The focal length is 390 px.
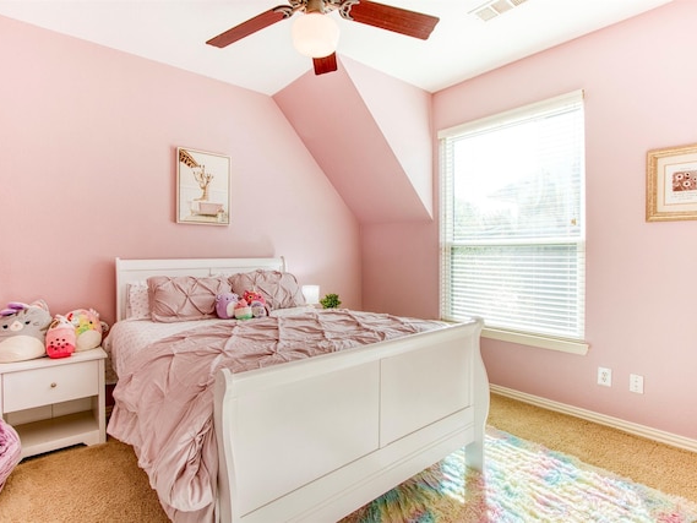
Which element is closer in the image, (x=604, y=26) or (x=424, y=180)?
(x=604, y=26)

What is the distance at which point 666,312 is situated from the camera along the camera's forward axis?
2393 millimetres

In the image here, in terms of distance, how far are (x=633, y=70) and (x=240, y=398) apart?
9.73ft

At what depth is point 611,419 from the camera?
262 cm

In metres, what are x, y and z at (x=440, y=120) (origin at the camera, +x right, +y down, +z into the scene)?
(0.84, -1.29, 3.60)

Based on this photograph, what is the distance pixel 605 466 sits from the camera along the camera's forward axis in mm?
2153

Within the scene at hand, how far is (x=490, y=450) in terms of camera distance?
233 centimetres

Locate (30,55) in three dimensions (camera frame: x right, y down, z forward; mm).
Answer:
(-2047, -1322, 2492)

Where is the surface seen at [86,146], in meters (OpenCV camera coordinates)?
(-1.82, -0.80, 2.70)

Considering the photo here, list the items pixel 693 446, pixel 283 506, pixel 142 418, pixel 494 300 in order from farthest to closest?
1. pixel 494 300
2. pixel 693 446
3. pixel 142 418
4. pixel 283 506

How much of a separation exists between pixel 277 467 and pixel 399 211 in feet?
9.45

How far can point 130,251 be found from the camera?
289cm

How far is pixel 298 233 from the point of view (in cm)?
387

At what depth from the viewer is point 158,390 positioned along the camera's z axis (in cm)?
156

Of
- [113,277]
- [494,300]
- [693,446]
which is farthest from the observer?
[494,300]

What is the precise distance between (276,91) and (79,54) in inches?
58.3

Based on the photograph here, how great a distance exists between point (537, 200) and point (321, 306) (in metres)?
1.97

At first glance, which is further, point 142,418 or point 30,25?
point 30,25

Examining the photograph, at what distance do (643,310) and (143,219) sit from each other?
3498mm

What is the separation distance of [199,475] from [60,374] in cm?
158

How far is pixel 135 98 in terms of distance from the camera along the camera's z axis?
114 inches

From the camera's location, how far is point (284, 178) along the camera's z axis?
12.4 feet
